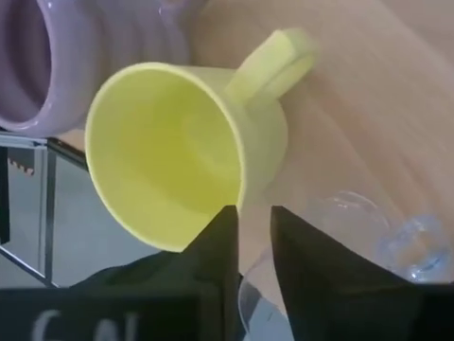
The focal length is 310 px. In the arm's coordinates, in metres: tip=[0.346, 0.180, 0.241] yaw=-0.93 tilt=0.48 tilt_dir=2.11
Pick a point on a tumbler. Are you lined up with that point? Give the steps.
Tumbler: pixel (380, 237)
Going straight down, the gripper lands at: (319, 155)
Error right in the image ≈ 0.043 m
Error up in the image ≈ -0.048 m
Image right, in the arm's axes = (cos(yaw), sin(yaw)) = (cos(-0.93), sin(-0.93)) = (0.598, -0.802)
Image up, in the arm's axes = (-sin(yaw), cos(yaw)) = (0.802, 0.598)
Move = error right · image right + error up · image up = 0.043 · (0.598, -0.802) + (-0.048) · (0.802, 0.598) = (-0.013, -0.063) m
Target = tip + move = (0.346, 0.180) + (-0.013, -0.063) = (0.333, 0.117) m
Length of the move = √((-0.013)² + (-0.063)²) = 0.064 m
Lined up (within 0.02 m)? 0.064 ≥ 0.02, so no
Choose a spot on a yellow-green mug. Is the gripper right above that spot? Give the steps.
Yellow-green mug: pixel (172, 142)
Going straight down, the gripper lands at: (319, 155)
Error right in the image ≈ -0.082 m
Error up in the image ≈ 0.009 m
Image right, in the arm's axes = (cos(yaw), sin(yaw)) = (cos(-0.93), sin(-0.93)) = (0.598, -0.802)
Image up, in the arm's axes = (-sin(yaw), cos(yaw)) = (0.802, 0.598)
Move = error right · image right + error up · image up = -0.082 · (0.598, -0.802) + 0.009 · (0.802, 0.598) = (-0.042, 0.071) m
Target = tip + move = (0.346, 0.180) + (-0.042, 0.071) = (0.304, 0.251) m
Length of the move = √((-0.042)² + 0.071²) = 0.082 m
Lined up (within 0.02 m)? 0.082 ≥ 0.02, so no
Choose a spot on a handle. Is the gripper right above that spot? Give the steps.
Handle: pixel (274, 60)
Going straight down, the gripper lands at: (319, 155)
Error right in the image ≈ -0.007 m
Error up in the image ≈ 0.055 m
Image right, in the arm's axes = (cos(yaw), sin(yaw)) = (cos(-0.93), sin(-0.93)) = (0.598, -0.802)
Image up, in the arm's axes = (-sin(yaw), cos(yaw)) = (0.802, 0.598)
Move = error right · image right + error up · image up = -0.007 · (0.598, -0.802) + 0.055 · (0.802, 0.598) = (0.040, 0.039) m
Target = tip + move = (0.346, 0.180) + (0.040, 0.039) = (0.386, 0.219) m
Length of the move = √(0.040² + 0.039²) = 0.056 m
Lined up (within 0.02 m)? 0.056 ≥ 0.02, so no
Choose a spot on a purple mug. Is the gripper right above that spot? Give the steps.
Purple mug: pixel (11, 57)
Going straight down, the gripper lands at: (319, 155)
Error right in the image ≈ -0.144 m
Error up in the image ≈ 0.058 m
Image right, in the arm's axes = (cos(yaw), sin(yaw)) = (cos(-0.93), sin(-0.93)) = (0.598, -0.802)
Image up, in the arm's axes = (-sin(yaw), cos(yaw)) = (0.802, 0.598)
Move = error right · image right + error up · image up = -0.144 · (0.598, -0.802) + 0.058 · (0.802, 0.598) = (-0.040, 0.150) m
Target = tip + move = (0.346, 0.180) + (-0.040, 0.150) = (0.306, 0.330) m
Length of the move = √((-0.040)² + 0.150²) = 0.155 m
Lined up (within 0.02 m)? 0.155 ≥ 0.02, so no
